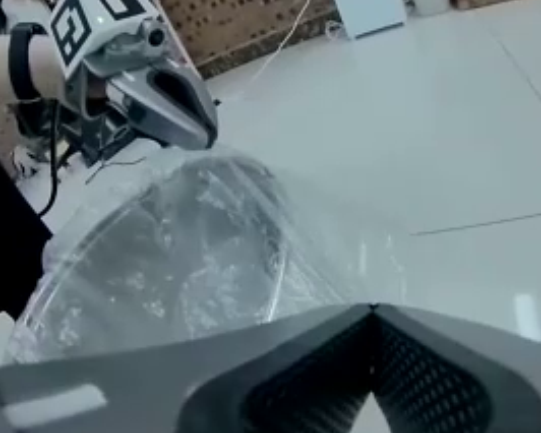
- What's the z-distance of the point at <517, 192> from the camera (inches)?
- Approximately 14.7 in.
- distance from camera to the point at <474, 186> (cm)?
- Maybe 43.3 cm.
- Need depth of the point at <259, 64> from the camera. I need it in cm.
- About 183.2 cm.
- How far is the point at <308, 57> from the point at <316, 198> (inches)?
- Around 43.7 in.
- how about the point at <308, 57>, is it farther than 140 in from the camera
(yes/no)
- no
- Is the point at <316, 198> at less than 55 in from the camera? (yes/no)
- yes
